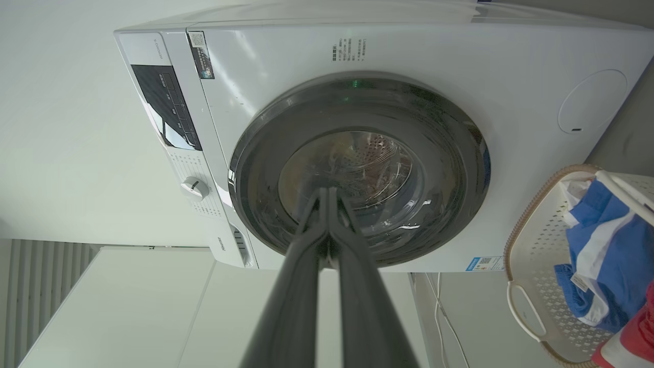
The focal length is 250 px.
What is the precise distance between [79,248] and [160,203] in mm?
1059

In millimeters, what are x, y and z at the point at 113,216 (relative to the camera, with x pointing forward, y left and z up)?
(1494, 1282, -211)

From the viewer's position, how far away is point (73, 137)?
114.6cm

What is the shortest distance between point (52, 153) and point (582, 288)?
1.989 meters

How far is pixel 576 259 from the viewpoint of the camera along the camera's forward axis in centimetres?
40.6

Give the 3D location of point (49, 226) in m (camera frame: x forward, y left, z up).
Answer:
(1.580, 1.817, -0.294)

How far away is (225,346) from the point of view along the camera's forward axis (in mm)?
1181

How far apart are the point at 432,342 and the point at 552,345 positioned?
96.4cm

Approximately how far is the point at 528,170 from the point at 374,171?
0.296 m

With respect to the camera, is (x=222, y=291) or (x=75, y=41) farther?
(x=222, y=291)

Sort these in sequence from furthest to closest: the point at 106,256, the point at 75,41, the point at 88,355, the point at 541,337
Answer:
the point at 106,256
the point at 88,355
the point at 75,41
the point at 541,337

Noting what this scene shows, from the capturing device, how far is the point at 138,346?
117.3cm

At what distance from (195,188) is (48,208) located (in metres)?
1.723

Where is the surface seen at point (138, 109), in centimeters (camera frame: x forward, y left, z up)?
(104.9, 78.9, 30.6)

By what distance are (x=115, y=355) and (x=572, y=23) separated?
188.7 cm

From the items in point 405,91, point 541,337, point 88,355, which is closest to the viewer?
point 405,91

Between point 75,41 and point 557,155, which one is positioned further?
point 75,41

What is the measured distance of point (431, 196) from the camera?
498 mm

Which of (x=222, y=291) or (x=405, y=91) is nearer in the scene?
(x=405, y=91)

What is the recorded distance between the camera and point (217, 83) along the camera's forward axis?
0.387 m

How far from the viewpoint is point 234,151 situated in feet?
1.388

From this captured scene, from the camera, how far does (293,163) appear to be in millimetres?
488

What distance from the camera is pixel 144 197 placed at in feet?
4.530
